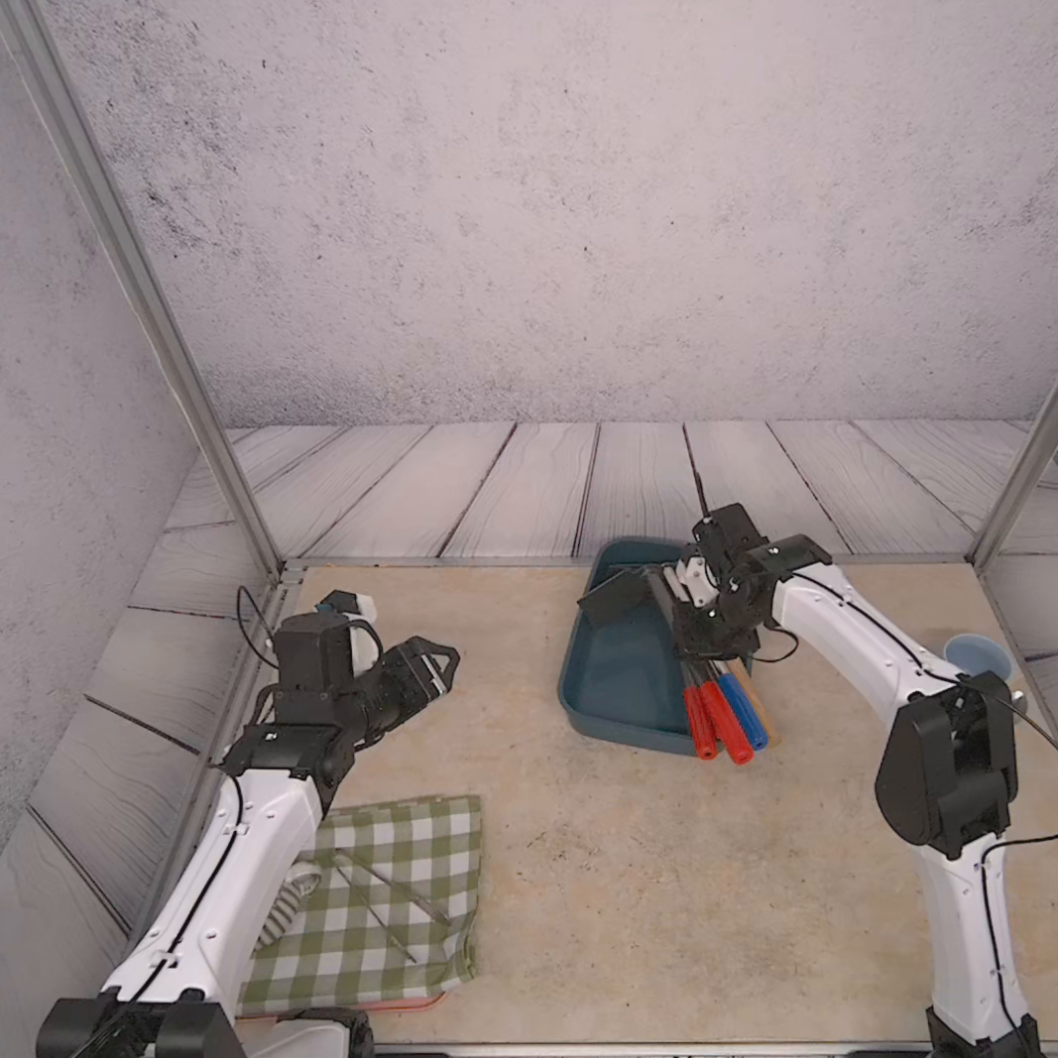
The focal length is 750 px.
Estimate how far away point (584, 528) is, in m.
1.224
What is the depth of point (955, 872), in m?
0.595
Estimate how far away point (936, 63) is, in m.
0.757
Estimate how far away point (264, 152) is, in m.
0.813
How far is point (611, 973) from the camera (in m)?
0.829
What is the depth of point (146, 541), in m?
0.942
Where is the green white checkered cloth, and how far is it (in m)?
(391, 920), 0.859 m
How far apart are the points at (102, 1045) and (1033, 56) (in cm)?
113.4
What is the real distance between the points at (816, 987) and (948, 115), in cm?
94.2
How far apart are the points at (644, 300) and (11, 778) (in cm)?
86.1
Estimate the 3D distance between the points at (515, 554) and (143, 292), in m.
0.621
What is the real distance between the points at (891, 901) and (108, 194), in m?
1.190
